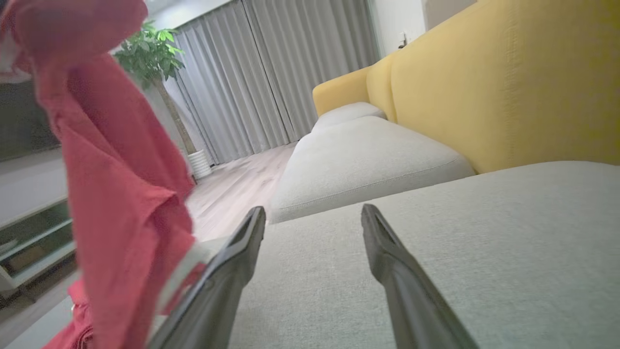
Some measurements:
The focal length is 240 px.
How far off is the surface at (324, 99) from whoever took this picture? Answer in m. 2.73 meters.
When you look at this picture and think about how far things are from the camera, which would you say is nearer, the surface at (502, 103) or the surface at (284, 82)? The surface at (502, 103).
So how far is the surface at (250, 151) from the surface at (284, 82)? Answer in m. Somewhere around 1.18 meters.
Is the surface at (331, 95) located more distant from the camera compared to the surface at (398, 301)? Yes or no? Yes
